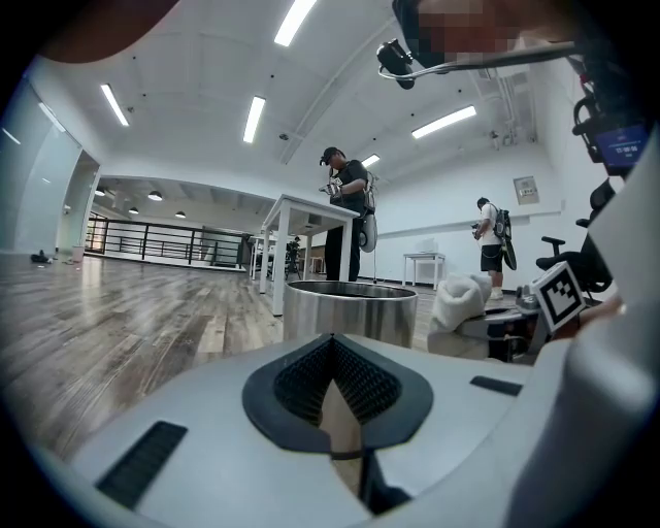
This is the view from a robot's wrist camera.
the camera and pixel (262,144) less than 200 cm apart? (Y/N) N
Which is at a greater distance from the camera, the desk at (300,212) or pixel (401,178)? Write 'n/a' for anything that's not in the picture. Farther: pixel (401,178)
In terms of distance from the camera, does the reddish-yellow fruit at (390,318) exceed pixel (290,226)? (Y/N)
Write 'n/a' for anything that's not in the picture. n/a
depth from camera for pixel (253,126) Approximately 215 cm.
